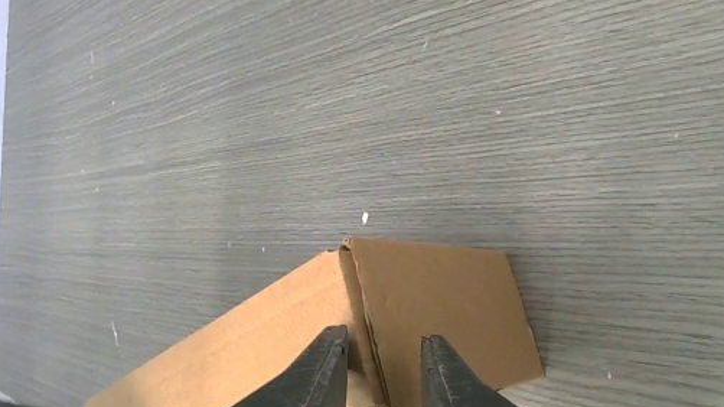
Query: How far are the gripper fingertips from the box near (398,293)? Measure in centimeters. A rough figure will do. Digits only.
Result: 2
